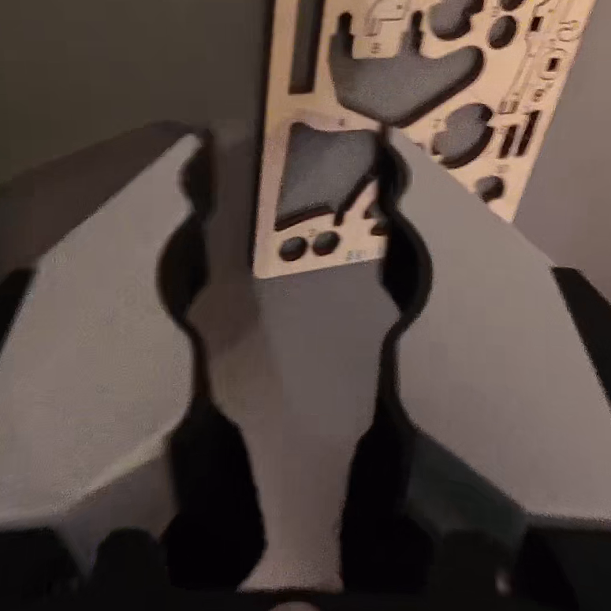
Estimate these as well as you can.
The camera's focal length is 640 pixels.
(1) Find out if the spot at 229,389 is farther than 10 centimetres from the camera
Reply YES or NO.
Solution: YES
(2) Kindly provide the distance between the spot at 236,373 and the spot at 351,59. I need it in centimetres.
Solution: 10.9
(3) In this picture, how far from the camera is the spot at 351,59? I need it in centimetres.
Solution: 14.6
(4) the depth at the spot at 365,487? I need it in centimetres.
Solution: 29.9
